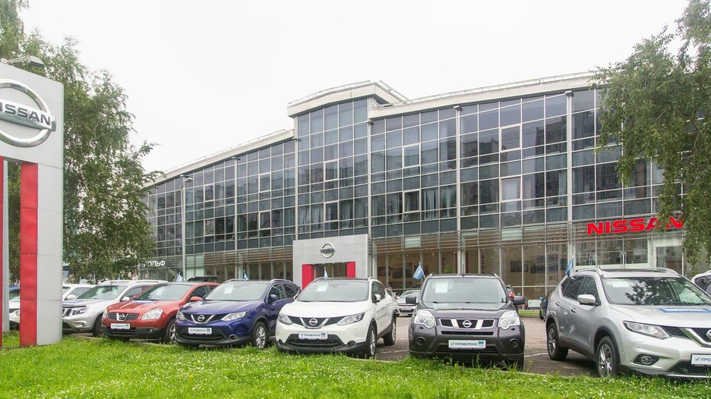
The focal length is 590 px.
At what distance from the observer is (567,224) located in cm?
3056

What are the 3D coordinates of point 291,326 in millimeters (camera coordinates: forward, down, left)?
(10499, 2261, 1142)

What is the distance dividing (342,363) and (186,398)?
9.35ft

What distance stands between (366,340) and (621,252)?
22.8 metres

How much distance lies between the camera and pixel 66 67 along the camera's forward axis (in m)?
23.9

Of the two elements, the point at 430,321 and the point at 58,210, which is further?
the point at 58,210

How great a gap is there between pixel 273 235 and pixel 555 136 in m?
21.4

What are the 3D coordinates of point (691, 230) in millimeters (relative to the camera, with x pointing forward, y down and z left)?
(13550, 705, -7721)

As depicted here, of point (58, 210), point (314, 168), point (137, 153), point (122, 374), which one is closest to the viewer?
point (122, 374)

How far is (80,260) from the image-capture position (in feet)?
84.3

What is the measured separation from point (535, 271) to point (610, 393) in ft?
86.0

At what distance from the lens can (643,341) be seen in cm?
732

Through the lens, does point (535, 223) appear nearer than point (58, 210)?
No

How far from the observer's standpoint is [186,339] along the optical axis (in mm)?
11854

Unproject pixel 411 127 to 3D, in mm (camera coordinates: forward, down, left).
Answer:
(36522, -4461, -3465)

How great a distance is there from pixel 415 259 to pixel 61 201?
25.1 metres

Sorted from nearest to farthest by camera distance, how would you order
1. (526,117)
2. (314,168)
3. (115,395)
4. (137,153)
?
(115,395) → (137,153) → (526,117) → (314,168)

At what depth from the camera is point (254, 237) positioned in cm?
4443

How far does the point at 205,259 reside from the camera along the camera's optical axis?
47975mm

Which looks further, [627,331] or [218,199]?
[218,199]

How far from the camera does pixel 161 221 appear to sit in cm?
5356

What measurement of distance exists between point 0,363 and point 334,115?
3180cm

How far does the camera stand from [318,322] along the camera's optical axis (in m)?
10.4
